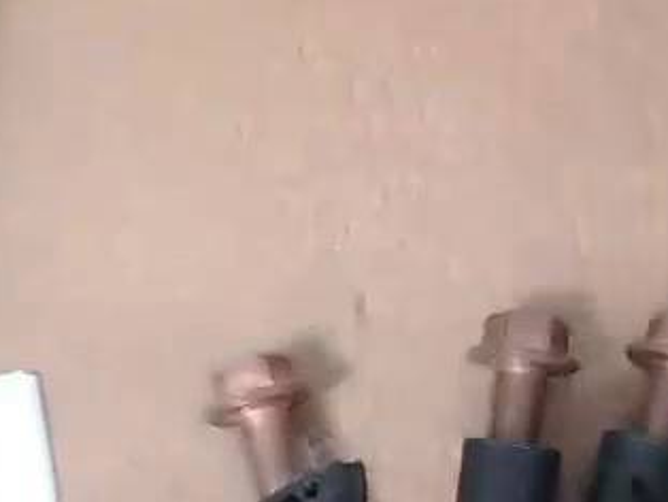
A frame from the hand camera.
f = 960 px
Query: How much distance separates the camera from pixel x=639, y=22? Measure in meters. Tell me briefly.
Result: Looking through the camera, pixel x=639, y=22 is about 0.22m away.
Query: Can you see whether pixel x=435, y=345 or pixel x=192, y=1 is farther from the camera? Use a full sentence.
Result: In terms of distance to the camera, between pixel x=435, y=345 and pixel x=192, y=1 the larger belongs to pixel x=192, y=1.
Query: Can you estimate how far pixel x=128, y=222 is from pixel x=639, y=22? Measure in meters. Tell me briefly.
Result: The 3D distance between pixel x=639, y=22 and pixel x=128, y=222 comes to 0.12m.
